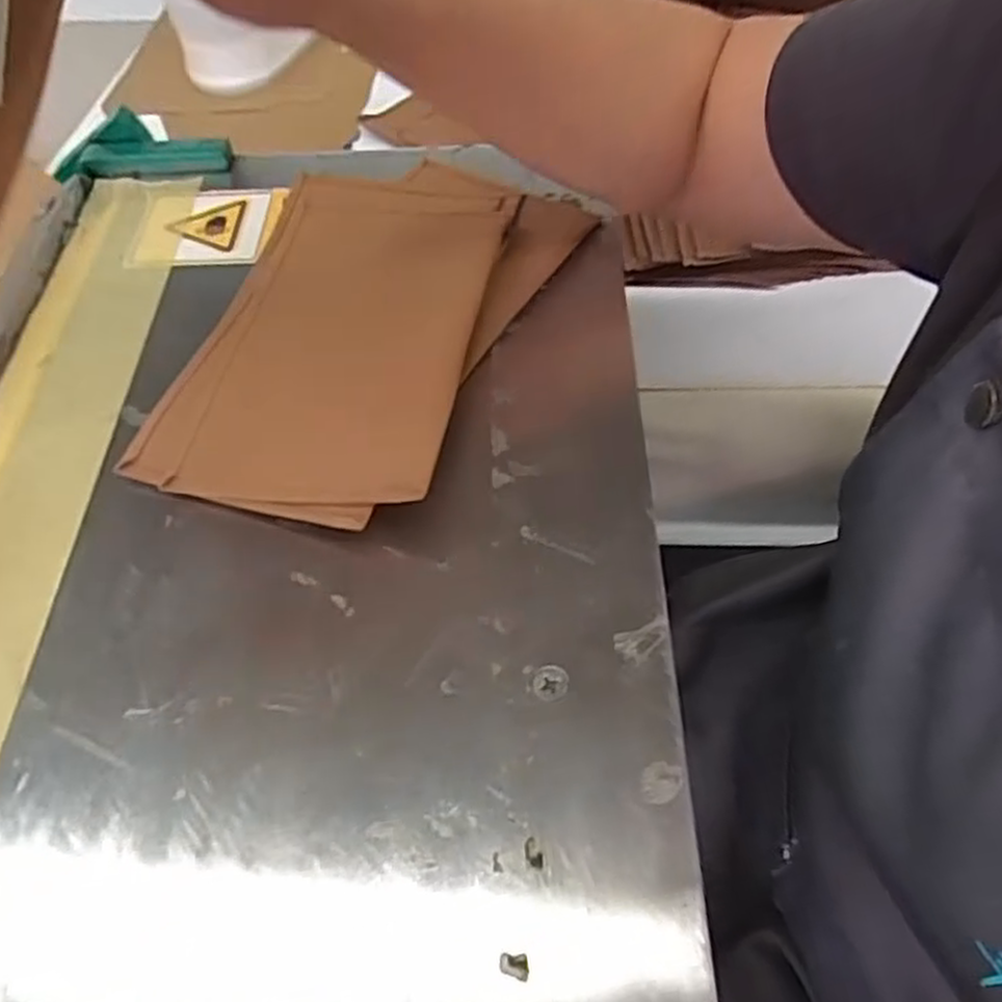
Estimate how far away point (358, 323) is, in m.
0.358
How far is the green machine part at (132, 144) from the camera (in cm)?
45.3
